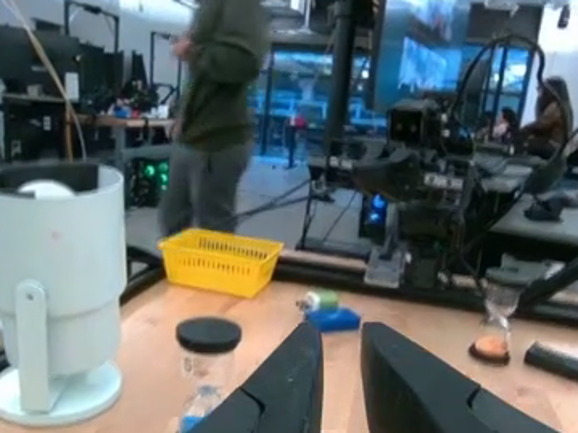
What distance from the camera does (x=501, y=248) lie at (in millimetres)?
1035

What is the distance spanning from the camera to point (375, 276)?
0.76m

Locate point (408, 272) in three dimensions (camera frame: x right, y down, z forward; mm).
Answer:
(171, 82, 748)

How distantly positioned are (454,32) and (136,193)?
2.80 m

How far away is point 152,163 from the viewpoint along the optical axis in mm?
3912

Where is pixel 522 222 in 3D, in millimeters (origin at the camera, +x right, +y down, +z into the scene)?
(475, 14, 1060)

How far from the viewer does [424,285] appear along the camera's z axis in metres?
0.74

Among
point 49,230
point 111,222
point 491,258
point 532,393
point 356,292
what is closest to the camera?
point 49,230

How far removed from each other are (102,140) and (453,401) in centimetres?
406.8

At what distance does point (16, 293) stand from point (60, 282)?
28mm

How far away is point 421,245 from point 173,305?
0.35 metres

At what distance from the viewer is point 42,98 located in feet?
11.51

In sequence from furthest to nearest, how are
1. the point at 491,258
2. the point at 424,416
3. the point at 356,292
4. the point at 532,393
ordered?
the point at 491,258
the point at 356,292
the point at 532,393
the point at 424,416

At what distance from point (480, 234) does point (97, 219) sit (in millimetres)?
808

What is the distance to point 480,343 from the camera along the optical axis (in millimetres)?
580

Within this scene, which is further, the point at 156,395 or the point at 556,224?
the point at 556,224

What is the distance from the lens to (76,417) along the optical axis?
1.286 feet

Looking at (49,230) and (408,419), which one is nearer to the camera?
(408,419)

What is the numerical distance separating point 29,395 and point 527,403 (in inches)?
17.24

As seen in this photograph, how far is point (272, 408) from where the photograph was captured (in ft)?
0.22

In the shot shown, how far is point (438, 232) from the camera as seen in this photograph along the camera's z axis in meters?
0.73

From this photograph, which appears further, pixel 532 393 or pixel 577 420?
pixel 532 393

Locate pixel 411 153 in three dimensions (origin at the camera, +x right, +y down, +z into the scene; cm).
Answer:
(13.4, -6.8, 57.7)
